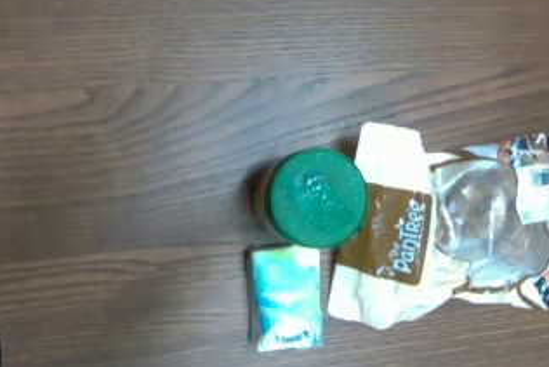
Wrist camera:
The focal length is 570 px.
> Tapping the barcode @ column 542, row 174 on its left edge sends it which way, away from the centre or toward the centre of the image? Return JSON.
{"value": "away from the centre"}
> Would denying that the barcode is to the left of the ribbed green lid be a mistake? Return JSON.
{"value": "no"}
